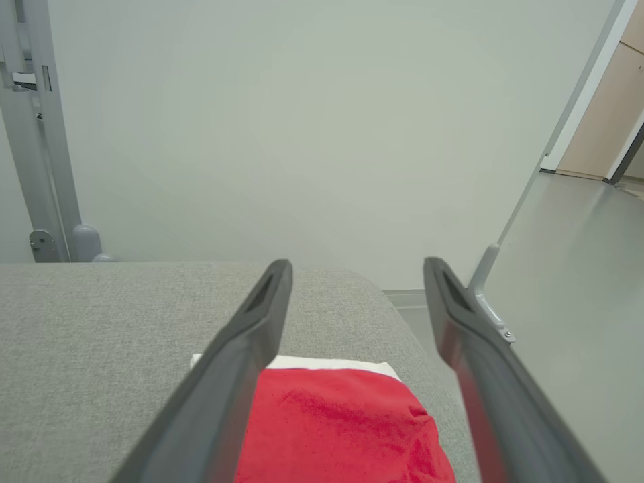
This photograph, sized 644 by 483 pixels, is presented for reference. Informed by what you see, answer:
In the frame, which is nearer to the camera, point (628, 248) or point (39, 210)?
point (39, 210)

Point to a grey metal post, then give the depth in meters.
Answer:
(30, 133), 0.528 meters

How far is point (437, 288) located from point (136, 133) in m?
0.622

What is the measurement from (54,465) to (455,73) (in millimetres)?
771

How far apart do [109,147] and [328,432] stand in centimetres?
58.7

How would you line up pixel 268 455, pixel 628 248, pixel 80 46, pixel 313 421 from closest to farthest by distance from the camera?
1. pixel 268 455
2. pixel 313 421
3. pixel 80 46
4. pixel 628 248

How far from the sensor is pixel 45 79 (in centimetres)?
49.9

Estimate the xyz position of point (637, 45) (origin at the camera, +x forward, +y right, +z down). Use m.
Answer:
(2.436, 2.612, -1.633)

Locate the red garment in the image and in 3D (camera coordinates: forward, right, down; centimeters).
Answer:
[339, 429], at (20.7, 1.1, 11.9)

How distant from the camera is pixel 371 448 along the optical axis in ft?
0.671

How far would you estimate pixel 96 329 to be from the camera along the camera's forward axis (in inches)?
10.73

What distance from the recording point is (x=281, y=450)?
185 mm

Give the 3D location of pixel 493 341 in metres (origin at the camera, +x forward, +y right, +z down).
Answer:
(0.070, 0.038, 0.022)

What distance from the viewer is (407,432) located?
0.711 ft

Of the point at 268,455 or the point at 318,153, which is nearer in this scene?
the point at 268,455

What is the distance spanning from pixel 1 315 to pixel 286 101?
0.493 metres

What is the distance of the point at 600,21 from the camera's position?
2.083 feet

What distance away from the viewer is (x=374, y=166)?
70.8 cm

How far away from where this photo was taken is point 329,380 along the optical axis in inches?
8.93
